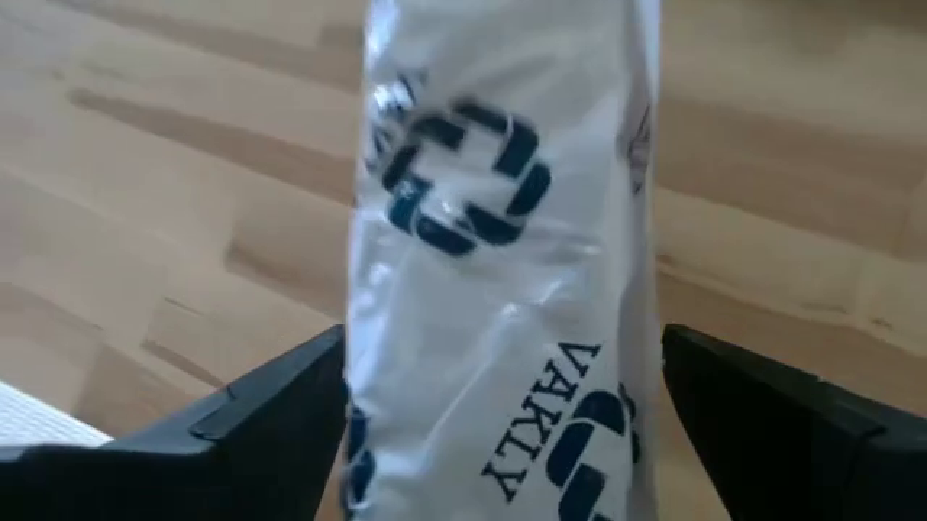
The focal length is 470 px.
the white plastic packet at <500, 261> target offset from the fingertips (mm):
6 to the left, then 32 up, then 33 back
